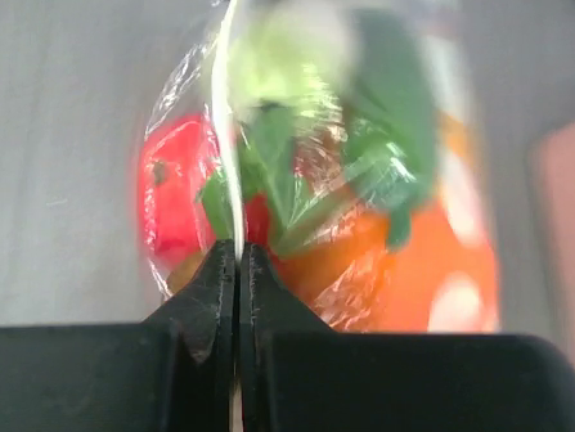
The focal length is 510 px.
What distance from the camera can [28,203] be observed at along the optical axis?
0.291 meters

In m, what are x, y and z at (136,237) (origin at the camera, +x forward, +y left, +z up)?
(0.304, 0.093, -0.013)

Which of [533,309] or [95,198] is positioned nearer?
[95,198]

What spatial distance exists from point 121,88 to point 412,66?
200mm

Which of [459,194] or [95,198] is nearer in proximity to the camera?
[459,194]

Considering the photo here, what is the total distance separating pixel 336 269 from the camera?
0.500ft

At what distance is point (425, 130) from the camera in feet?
0.569

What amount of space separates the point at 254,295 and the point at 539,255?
325 millimetres

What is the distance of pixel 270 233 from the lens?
149 millimetres

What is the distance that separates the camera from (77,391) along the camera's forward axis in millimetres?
34

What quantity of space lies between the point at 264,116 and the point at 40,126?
0.203m

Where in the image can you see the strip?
(232, 147)

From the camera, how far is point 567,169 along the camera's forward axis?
1.131 ft

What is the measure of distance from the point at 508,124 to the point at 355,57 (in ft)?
0.814

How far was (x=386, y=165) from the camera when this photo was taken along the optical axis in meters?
0.161

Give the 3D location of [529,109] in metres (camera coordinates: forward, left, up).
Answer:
(0.382, -0.178, 0.079)

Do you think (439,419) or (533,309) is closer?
(439,419)

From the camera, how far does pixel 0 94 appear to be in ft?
0.963
